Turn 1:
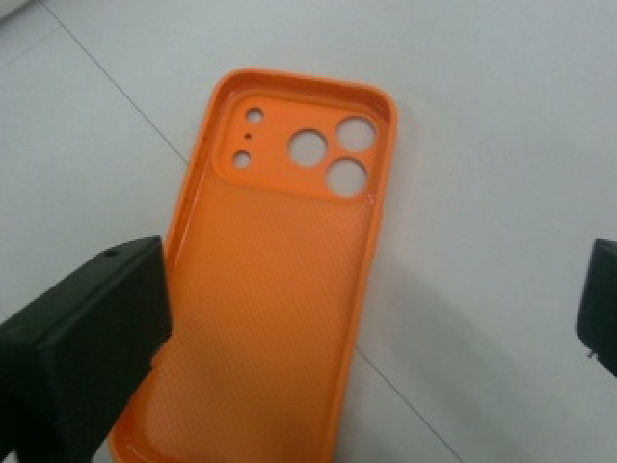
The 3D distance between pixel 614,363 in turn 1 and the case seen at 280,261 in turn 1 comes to 11.0 centimetres.
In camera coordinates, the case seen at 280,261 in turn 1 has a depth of 16.2 centimetres.
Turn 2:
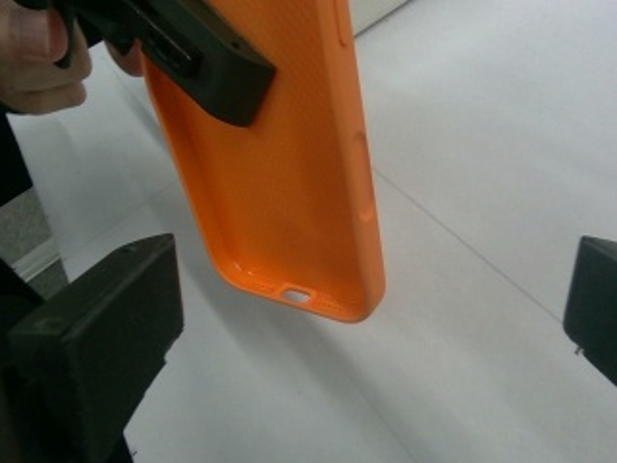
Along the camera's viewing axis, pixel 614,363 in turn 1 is 7.9 centimetres out.
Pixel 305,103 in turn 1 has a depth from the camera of 17.8 centimetres.
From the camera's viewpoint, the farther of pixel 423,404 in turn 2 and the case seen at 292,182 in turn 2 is pixel 423,404 in turn 2.
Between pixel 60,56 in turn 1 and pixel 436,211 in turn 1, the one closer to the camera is pixel 436,211 in turn 1.
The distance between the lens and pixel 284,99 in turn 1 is 17.9 centimetres.
